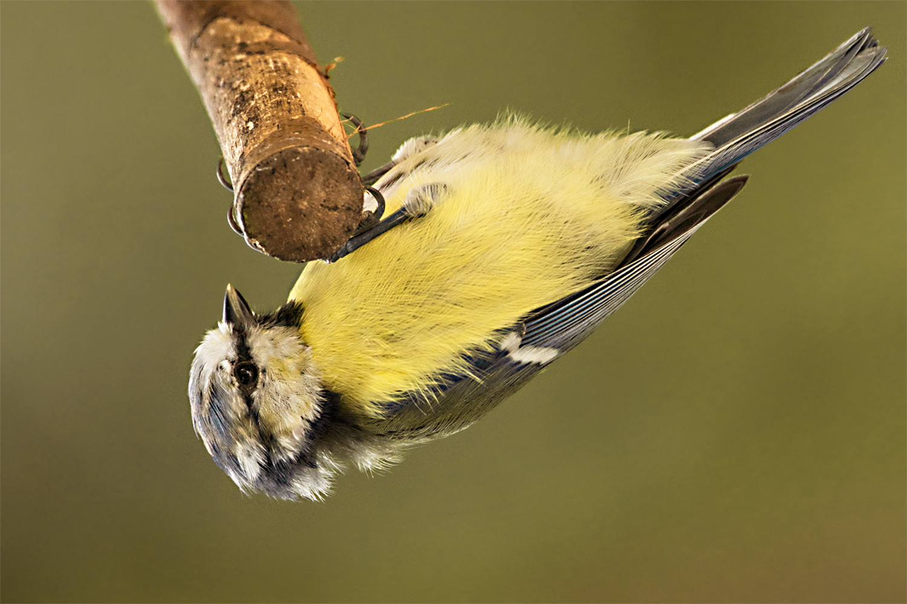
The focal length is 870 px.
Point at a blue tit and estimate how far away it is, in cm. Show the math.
Location: (471, 284)
Edges: (205, 442), (874, 40)
Apparent size = sqrt((874 - 205)**2 + (442 - 40)**2) = 780 px
Physical size ~ 11.3 cm
Distance from the camera = focal length * physical size / apparent size = 870 * 11.3 / 780 = 12.6 cm
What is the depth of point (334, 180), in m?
0.10
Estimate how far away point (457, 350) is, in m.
0.12
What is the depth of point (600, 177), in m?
0.13
